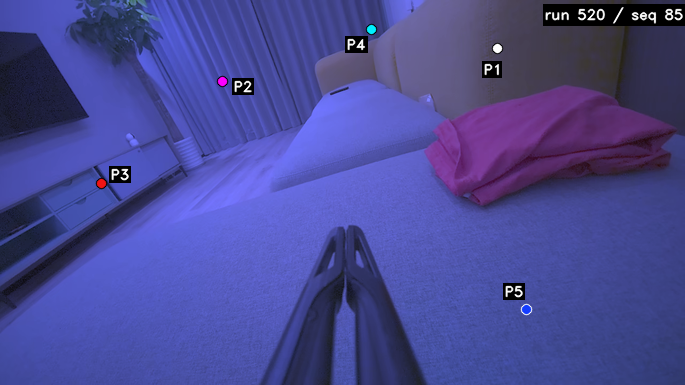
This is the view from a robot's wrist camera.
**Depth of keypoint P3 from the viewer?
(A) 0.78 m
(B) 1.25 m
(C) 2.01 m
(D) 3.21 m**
C

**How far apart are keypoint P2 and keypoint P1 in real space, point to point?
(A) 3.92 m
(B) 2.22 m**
A

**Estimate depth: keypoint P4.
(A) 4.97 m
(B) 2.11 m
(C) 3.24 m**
C

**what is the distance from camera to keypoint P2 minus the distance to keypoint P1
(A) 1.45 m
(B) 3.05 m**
B

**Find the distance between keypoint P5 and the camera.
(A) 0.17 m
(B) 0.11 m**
A

